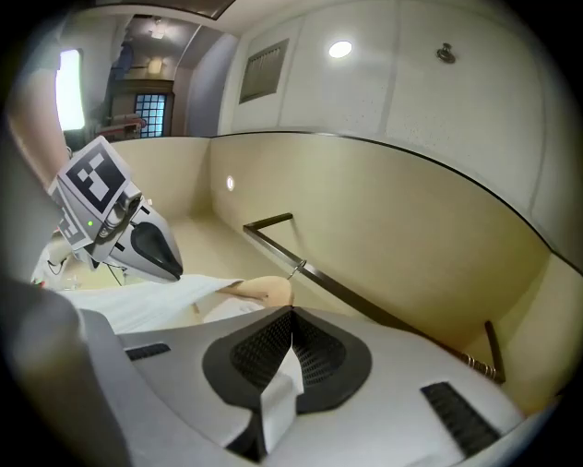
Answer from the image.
I'd like the distance from the camera to pixel (362, 303). In inches, please.
8.6 in
Camera distance of pixel (415, 215)? In inches, please.
10.3 in
For this image, determine the depth of pixel (186, 155). In inches, please.
30.0 in
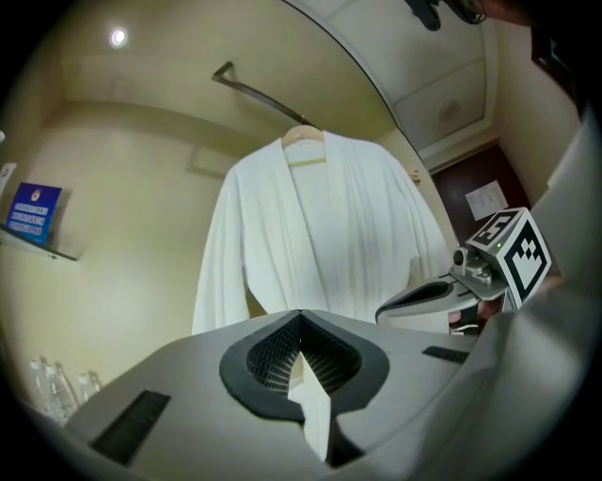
I'd like the distance from the camera to pixel (335, 252). In inches, please.
10.2 in
Camera distance of pixel (227, 171)? In inches, please.
18.8 in
For this image, determine the depth of pixel (224, 286). In inches, please.
9.3 in
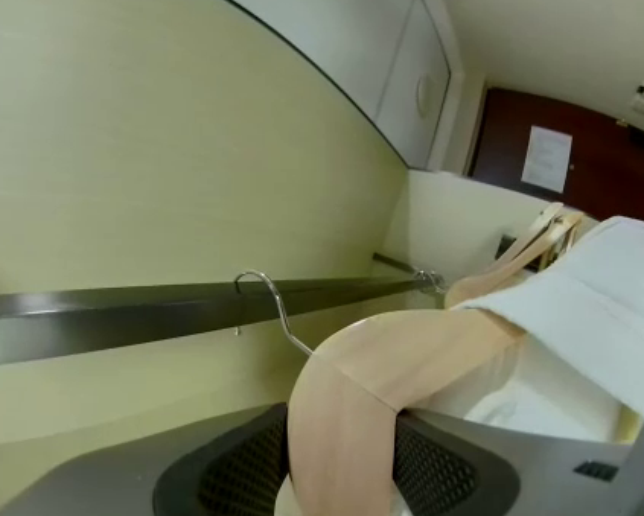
I'd like the distance from the camera to pixel (521, 222). In inches, please.
16.7 in
Camera distance of pixel (305, 229)? In inches, please.
16.2 in
For this image, determine the depth of pixel (436, 136). In inches, please.
41.4 in
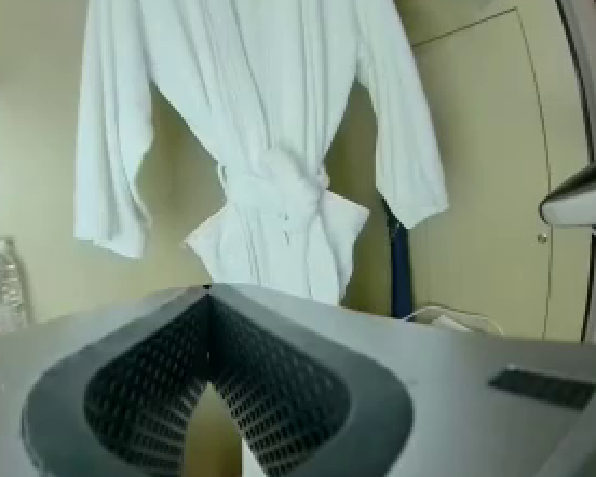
I'd like the distance from the camera to pixel (191, 80). In inches, please.
15.3 in
Camera distance of pixel (359, 31)? In inches, please.
18.0 in
For this image, determine the depth of pixel (268, 203). In inches, please.
18.7 in
